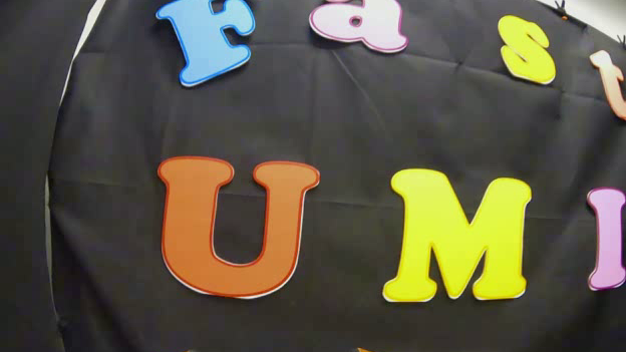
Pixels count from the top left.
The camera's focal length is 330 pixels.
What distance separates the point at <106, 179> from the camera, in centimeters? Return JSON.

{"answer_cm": 56}

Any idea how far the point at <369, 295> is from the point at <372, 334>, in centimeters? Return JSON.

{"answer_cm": 9}

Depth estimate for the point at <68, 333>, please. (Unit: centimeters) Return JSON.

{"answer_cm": 47}

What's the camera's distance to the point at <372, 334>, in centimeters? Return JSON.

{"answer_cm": 53}

